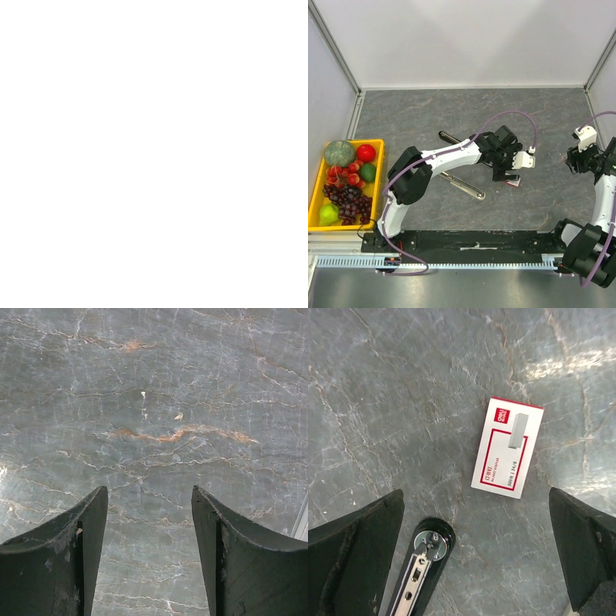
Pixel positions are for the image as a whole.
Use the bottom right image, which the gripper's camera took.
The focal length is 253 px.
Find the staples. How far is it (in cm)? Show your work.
Location: (507, 447)
Opposite edges: (495, 493), (517, 402)
Size in pixels = √((517 - 495)² + (493 - 402)²) = 94 px
Actual size ≈ 6.9 cm
Distance from the camera = focal length · actual size / size in pixels = 253 · 6.9 / 94 = 18.6 cm
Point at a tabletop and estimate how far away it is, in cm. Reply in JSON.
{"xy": [366, 404], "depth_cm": 20.6}
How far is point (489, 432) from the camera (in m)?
0.19
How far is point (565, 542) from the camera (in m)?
0.12
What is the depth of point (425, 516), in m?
0.22
